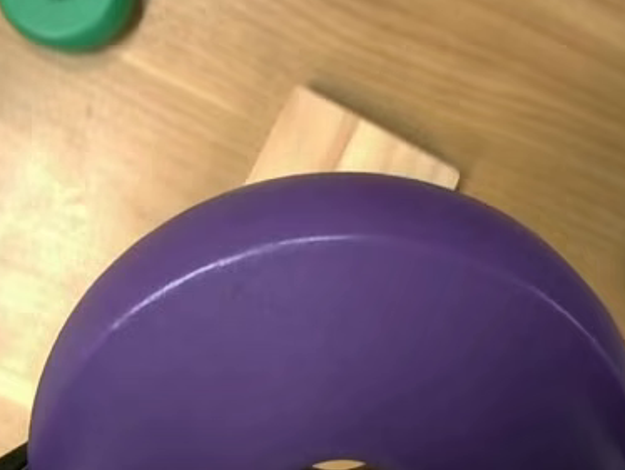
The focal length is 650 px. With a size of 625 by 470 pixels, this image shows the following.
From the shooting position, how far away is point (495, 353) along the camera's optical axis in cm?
6.9

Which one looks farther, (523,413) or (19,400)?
(19,400)

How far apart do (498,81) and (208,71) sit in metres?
0.135

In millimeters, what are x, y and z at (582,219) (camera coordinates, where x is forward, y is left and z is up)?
(307, -130, 7)

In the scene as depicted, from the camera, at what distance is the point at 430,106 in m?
0.301

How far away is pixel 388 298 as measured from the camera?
67mm

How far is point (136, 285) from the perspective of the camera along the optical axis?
69 mm

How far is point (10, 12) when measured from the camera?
10.90 inches

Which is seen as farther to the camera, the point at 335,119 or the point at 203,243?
the point at 335,119

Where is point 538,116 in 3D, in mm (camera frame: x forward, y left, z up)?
(302, -107, 56)

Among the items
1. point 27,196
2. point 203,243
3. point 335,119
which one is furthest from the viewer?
point 27,196

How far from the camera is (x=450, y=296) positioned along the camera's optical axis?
0.221 feet

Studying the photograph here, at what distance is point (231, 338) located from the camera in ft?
0.223

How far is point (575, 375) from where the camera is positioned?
7.1 cm

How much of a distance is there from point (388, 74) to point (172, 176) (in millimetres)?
110

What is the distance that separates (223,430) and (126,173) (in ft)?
0.813

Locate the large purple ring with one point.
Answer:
(340,335)
